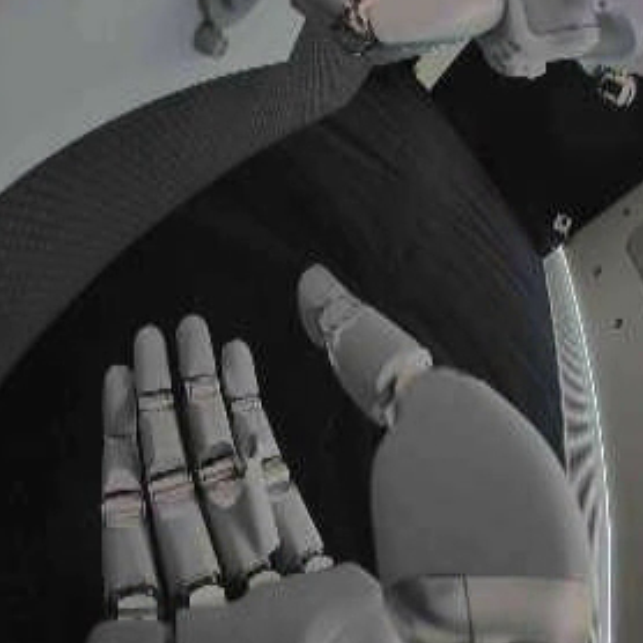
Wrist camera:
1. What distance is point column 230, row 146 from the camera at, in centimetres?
37cm or so.
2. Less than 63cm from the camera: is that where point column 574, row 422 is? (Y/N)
N
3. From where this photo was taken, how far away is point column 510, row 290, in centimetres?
Point column 510, row 290 sits about 174cm away.
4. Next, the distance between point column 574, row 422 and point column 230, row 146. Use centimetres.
I get 212cm.
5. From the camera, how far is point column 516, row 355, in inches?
About 59in from the camera.
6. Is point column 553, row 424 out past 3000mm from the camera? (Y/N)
N
